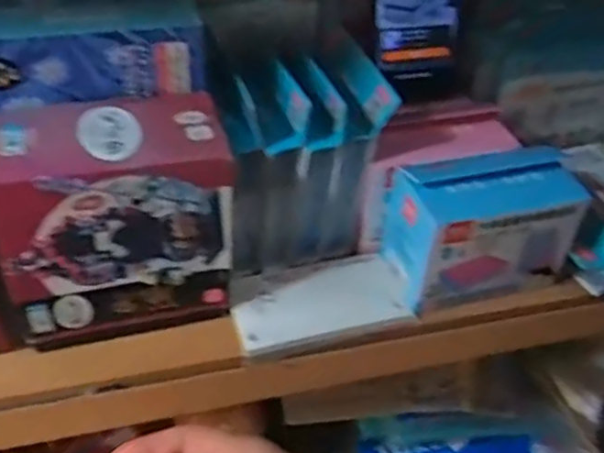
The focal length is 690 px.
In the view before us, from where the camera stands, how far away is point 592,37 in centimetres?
61.0

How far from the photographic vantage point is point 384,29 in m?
0.54

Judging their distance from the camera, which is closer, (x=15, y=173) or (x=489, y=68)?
(x=15, y=173)

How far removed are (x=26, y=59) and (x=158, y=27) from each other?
0.08m

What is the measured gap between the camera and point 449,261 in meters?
0.49

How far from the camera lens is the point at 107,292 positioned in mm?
461

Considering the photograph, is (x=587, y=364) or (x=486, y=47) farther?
(x=587, y=364)

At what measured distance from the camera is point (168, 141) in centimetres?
41.5

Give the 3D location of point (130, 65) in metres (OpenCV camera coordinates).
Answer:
(-0.107, -0.100, 0.432)

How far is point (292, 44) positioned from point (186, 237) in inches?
7.18

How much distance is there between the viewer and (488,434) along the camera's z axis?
2.423 ft

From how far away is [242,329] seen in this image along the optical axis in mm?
507

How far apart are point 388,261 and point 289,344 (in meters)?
0.11

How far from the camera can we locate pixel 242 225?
51.8cm

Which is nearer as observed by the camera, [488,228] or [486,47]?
[488,228]

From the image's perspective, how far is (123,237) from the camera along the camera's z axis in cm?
43.5

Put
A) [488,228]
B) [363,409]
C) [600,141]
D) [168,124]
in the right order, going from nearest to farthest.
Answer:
1. [168,124]
2. [488,228]
3. [600,141]
4. [363,409]

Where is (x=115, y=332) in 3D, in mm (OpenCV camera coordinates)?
(-131, 74, 486)

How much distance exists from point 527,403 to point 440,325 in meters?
0.27

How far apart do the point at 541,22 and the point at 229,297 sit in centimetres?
35.5

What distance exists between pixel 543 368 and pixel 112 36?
0.60m

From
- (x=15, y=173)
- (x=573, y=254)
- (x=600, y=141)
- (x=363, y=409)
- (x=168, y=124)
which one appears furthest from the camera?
(x=363, y=409)

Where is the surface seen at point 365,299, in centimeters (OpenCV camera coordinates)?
(4.9, 5.6, 53.2)
